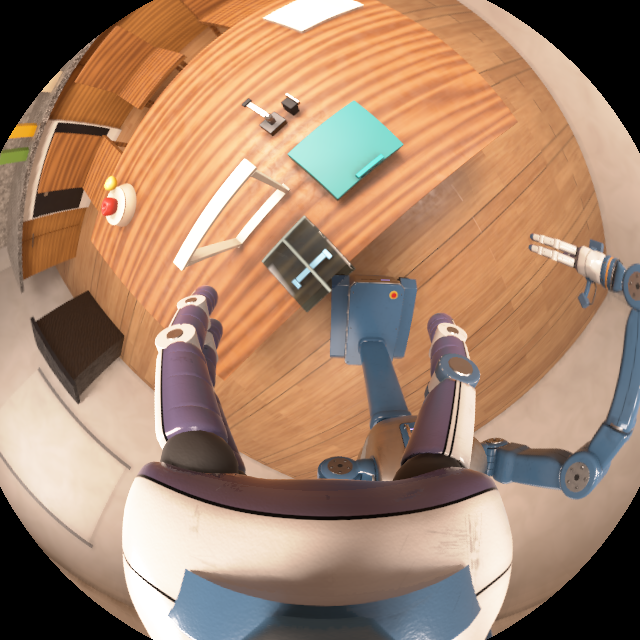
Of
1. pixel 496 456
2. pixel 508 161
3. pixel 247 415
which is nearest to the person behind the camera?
pixel 496 456

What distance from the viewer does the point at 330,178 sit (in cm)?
45.7

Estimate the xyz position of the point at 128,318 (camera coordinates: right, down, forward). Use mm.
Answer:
(-2050, -16, 1694)

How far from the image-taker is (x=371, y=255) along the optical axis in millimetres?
1340

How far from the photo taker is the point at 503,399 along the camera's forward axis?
1.91 metres

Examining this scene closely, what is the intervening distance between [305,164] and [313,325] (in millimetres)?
1225

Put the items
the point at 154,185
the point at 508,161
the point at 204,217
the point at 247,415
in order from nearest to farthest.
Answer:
1. the point at 204,217
2. the point at 154,185
3. the point at 508,161
4. the point at 247,415

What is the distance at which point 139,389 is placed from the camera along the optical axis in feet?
6.57

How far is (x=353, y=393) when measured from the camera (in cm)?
187.7

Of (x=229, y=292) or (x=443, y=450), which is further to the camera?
(x=229, y=292)

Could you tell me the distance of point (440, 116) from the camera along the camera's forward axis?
0.37 meters

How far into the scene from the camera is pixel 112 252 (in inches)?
24.02

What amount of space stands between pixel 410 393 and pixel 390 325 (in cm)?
99.2

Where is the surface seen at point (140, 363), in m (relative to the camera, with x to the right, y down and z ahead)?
(-2.175, 0.527, 1.970)

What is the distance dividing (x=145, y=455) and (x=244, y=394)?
151.9cm

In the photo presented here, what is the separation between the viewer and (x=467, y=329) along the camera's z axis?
1527 mm

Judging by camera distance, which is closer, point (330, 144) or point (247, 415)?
point (330, 144)

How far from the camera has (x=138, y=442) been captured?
158.0 centimetres

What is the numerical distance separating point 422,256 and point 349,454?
2.42 m

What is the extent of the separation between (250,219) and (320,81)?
0.49 meters

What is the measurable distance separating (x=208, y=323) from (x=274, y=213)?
0.55 m

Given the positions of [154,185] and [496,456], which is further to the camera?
[154,185]

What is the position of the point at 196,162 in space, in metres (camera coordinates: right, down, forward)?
(-0.388, -0.494, 0.478)
